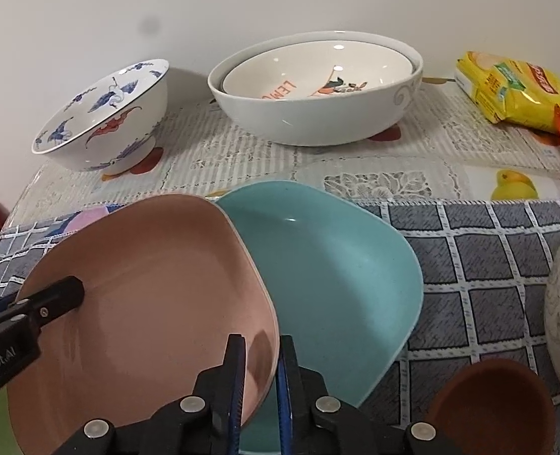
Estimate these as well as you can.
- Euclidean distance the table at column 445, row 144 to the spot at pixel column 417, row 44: 0.17 m
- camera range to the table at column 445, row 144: 0.25 m
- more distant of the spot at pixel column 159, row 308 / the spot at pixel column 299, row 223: The spot at pixel column 299, row 223
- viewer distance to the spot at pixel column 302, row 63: 0.32 m
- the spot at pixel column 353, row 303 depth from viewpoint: 0.16 m
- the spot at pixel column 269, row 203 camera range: 0.20 m
